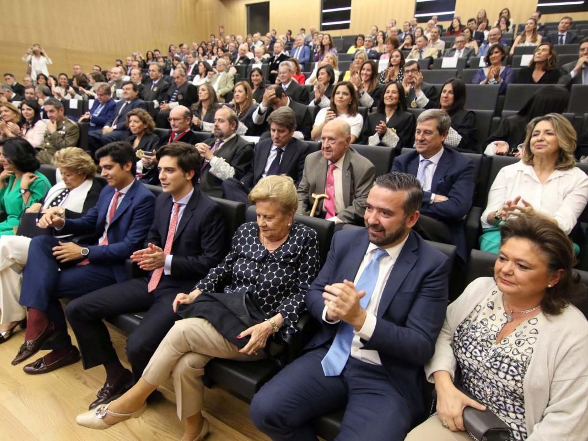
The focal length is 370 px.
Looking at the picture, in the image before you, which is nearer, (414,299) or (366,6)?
(414,299)

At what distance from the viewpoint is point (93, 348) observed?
5.20 ft

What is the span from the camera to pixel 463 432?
3.33ft

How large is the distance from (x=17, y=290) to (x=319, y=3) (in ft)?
38.3

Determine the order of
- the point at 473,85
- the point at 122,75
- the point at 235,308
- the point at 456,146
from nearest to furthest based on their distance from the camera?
1. the point at 235,308
2. the point at 456,146
3. the point at 473,85
4. the point at 122,75

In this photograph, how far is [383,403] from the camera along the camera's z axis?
1092 millimetres

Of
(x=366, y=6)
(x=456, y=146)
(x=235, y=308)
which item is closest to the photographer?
(x=235, y=308)

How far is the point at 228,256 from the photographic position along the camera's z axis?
1559 mm

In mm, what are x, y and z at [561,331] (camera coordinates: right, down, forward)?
(678, 280, 955)

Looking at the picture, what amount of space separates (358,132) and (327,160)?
0.85 metres

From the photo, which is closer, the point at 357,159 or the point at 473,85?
the point at 357,159

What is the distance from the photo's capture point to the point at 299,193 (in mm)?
2219

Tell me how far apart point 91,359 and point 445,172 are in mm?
1969

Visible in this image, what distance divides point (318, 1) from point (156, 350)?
39.6ft

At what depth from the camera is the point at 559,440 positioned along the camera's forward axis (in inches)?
35.4

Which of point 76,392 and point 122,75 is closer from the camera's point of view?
point 76,392

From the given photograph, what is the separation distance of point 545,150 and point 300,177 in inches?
53.5

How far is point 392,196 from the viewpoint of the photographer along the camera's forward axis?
46.4 inches

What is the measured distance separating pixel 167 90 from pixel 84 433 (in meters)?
4.90

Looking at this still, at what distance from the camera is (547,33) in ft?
20.6

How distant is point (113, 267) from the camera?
186 cm

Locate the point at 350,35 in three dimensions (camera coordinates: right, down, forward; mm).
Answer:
(1628, -5344, 10677)

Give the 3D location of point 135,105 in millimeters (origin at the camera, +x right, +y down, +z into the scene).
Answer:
(-1821, -1322, 4190)
